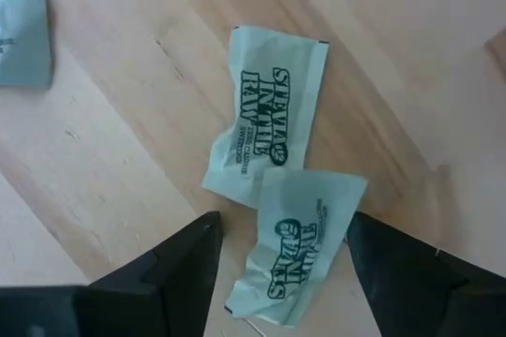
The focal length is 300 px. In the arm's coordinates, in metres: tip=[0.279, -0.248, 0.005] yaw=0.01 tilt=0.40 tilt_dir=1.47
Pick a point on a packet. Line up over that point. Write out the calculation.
Packet: at (276, 59)
Spot straight below the gripper: (285, 224)
Gap right in the image ≈ -0.003 m
Gap up in the image ≈ 0.055 m
Image right, in the arm's axes = (cos(yaw), sin(yaw)) = (cos(0.01), sin(0.01)) = (1.000, 0.010)
Image up, in the arm's axes = (-sin(yaw), cos(yaw)) = (-0.010, 1.000)
Move = gap right × image right + gap up × image up = -0.003 × (1.000, 0.010) + 0.055 × (-0.010, 1.000) = (-0.004, 0.055) m
New position = tip + move = (0.279, -0.248) + (-0.004, 0.055) = (0.275, -0.193) m
Distance to move = √((-0.004)² + 0.055²) = 0.055 m
Lined up before moving (within 0.02 m)? 0.055 ≥ 0.02, so no
